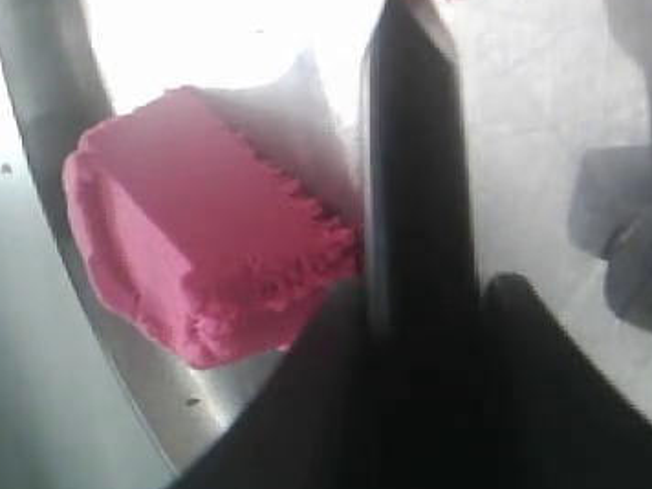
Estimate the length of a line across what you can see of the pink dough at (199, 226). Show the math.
True span ≈ 4.5 cm
Edges: (123, 313), (260, 158)
Span in the image = √((260 − 123)² + (313 − 158)²) = 207 px
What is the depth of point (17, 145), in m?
0.325
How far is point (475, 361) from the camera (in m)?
0.105
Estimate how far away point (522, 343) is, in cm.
9.7
